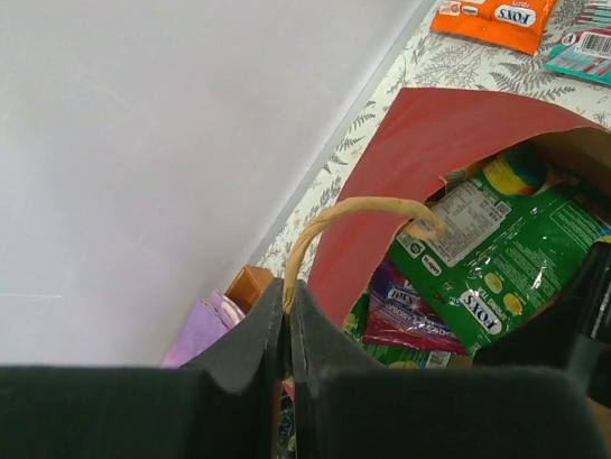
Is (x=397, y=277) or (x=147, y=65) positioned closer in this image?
(x=397, y=277)

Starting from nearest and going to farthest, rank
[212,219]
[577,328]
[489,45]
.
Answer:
[577,328]
[489,45]
[212,219]

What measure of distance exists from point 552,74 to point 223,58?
0.345m

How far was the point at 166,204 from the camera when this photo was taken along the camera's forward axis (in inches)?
22.09

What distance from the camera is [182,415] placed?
3.1cm

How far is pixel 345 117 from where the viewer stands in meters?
0.614

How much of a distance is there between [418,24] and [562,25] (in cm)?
18.2

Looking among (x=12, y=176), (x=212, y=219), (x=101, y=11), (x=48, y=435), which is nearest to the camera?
(x=48, y=435)

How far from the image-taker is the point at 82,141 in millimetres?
463

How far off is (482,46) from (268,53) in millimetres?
245

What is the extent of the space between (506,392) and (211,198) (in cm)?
58.1

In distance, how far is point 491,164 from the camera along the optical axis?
400 mm

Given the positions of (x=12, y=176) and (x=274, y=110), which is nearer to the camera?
(x=12, y=176)

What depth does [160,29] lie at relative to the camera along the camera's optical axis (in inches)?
17.41

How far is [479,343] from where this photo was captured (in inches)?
14.31

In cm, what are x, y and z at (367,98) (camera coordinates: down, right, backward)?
(-17.8, 8.4, -59.4)

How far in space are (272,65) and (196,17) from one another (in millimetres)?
110

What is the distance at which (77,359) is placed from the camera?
0.630m

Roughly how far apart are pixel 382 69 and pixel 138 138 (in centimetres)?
32.8

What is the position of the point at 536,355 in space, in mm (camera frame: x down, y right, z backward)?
(74, 137, -258)

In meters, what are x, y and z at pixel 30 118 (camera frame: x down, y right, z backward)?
(-0.111, -0.274, -0.426)

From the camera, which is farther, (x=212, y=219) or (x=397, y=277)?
(x=212, y=219)

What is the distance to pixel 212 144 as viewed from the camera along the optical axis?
0.547 metres
